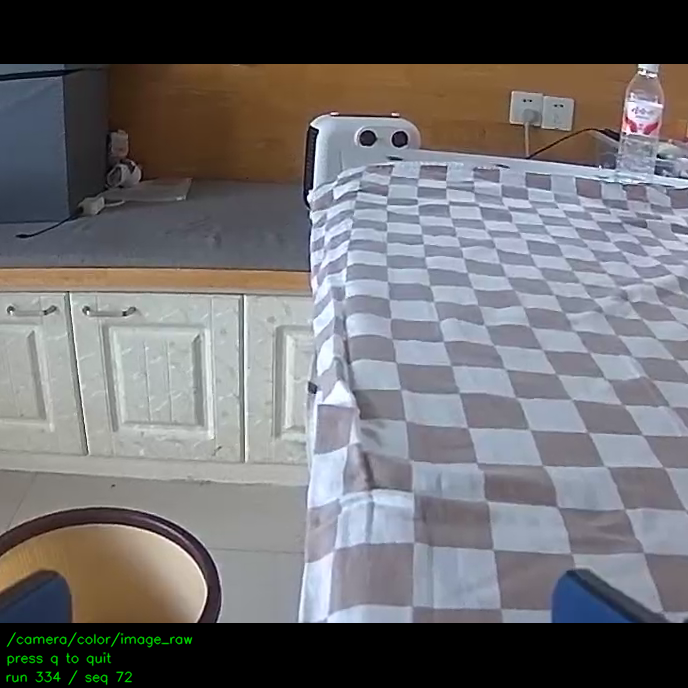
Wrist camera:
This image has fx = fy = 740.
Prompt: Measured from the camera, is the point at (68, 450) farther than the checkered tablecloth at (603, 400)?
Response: yep

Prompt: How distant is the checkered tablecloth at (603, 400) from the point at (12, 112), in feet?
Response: 4.6 ft

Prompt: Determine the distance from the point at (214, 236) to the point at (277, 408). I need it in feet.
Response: 1.2 ft

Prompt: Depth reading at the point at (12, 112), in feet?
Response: 4.7 ft

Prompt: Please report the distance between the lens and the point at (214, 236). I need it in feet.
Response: 4.8 ft

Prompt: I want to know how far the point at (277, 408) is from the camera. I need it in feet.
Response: 5.0 ft

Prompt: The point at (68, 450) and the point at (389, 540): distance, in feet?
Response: 4.5 ft

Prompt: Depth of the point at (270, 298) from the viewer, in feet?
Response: 4.6 ft

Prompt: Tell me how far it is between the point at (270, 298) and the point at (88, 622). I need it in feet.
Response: 2.6 ft

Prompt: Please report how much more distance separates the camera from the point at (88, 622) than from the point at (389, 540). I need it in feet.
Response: 1.3 ft

